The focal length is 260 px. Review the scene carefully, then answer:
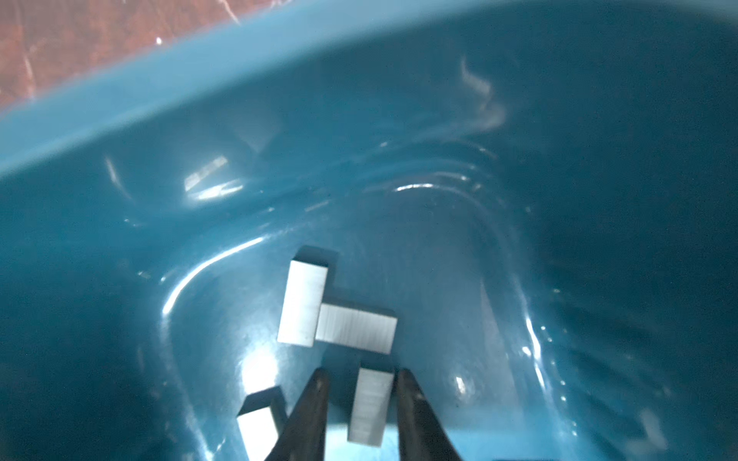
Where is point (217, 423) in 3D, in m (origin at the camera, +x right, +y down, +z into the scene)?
(-0.052, 0.066, 0.095)

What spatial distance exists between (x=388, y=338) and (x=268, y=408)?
4.9cm

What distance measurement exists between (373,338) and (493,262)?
0.158 ft

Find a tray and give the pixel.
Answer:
(160, 79)

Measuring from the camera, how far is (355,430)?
94mm

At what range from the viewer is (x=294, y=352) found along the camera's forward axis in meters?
0.09

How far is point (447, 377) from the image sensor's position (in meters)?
0.09

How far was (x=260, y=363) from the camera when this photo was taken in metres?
0.09

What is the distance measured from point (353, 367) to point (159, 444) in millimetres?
71

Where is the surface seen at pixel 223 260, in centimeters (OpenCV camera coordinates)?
(-4.7, 0.9, 8.9)

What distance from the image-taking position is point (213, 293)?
0.09 metres

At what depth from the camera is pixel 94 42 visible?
0.09 m

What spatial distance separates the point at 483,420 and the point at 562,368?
0.107ft

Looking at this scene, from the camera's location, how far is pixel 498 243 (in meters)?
0.09

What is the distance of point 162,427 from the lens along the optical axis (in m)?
0.09
